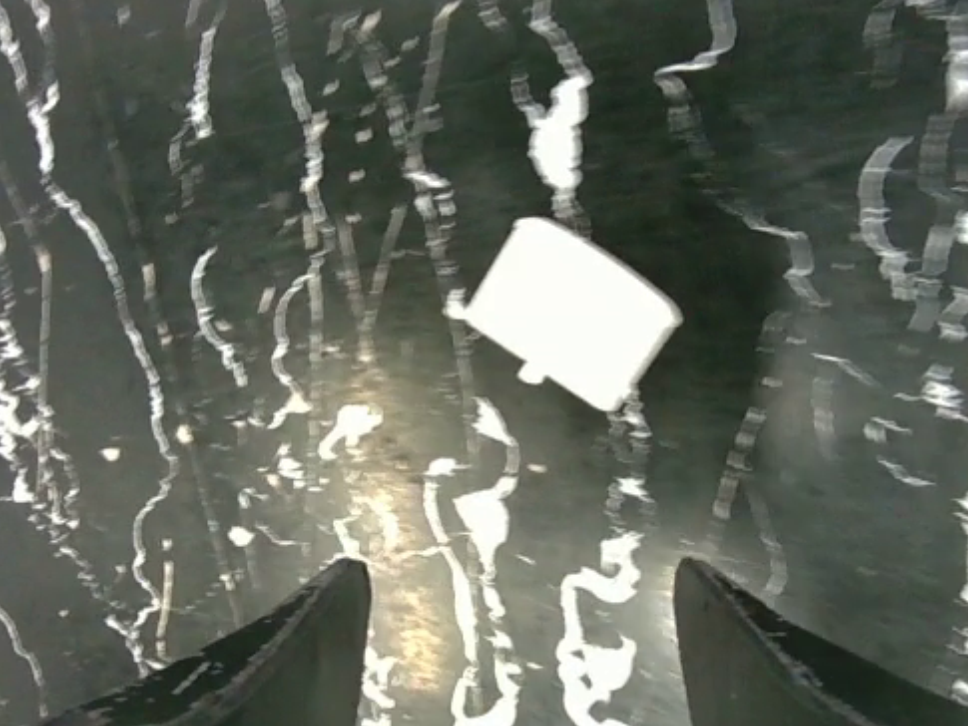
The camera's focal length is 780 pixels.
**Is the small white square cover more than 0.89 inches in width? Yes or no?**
yes

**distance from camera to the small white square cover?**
I'd estimate 8.6 inches.

